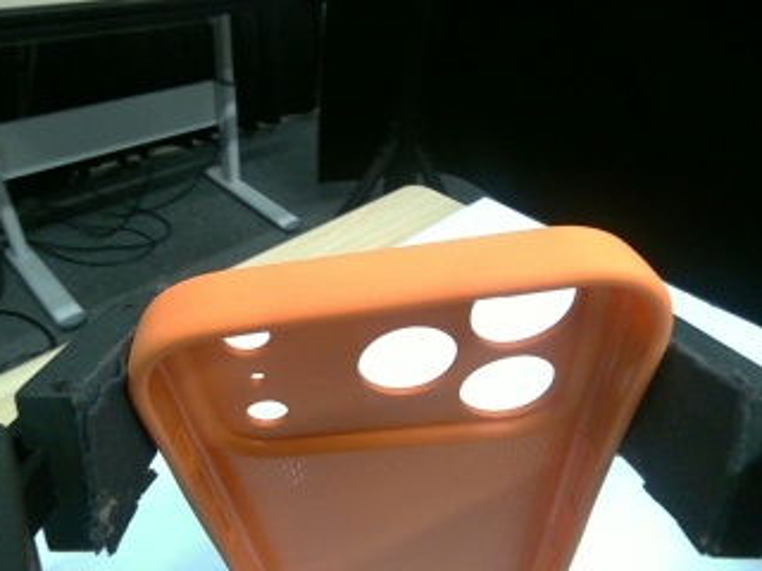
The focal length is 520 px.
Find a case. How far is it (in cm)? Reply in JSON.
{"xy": [403, 403], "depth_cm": 8.8}
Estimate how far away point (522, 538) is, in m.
0.115
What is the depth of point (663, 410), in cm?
7.8
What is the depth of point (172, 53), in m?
1.699
